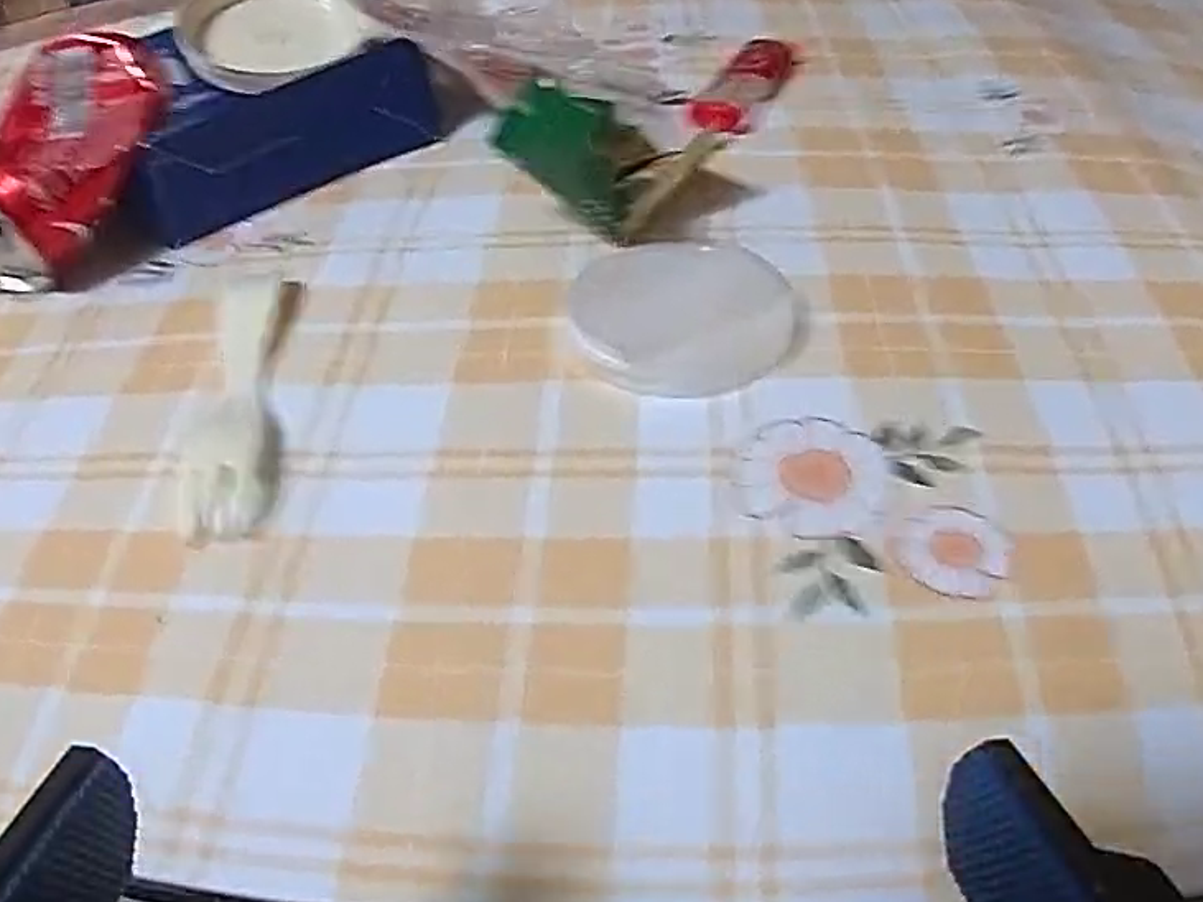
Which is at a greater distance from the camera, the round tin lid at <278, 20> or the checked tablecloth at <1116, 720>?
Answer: The round tin lid.
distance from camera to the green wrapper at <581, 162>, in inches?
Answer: Approximately 10.7 inches.
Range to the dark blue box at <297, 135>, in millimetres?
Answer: Approximately 351 millimetres.
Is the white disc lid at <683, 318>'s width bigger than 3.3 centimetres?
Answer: Yes.
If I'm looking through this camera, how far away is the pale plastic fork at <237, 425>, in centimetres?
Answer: Approximately 26.8 centimetres.
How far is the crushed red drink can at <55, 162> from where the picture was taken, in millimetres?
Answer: Approximately 308 millimetres.
